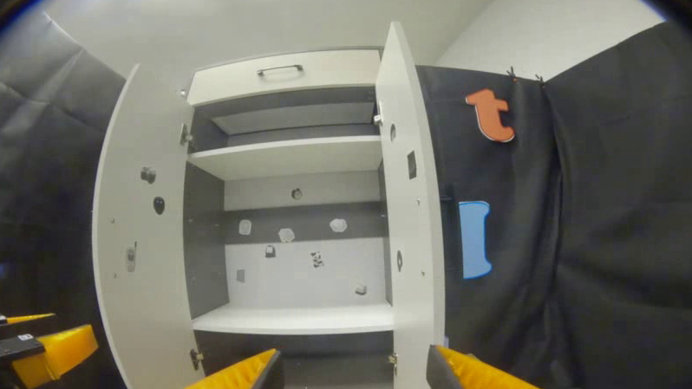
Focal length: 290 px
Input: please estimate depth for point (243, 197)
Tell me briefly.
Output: Close to 88.8 centimetres.
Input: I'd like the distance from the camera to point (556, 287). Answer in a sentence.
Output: The depth is 83.9 centimetres.
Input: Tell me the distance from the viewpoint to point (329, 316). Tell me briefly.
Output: Looks like 66.2 centimetres.
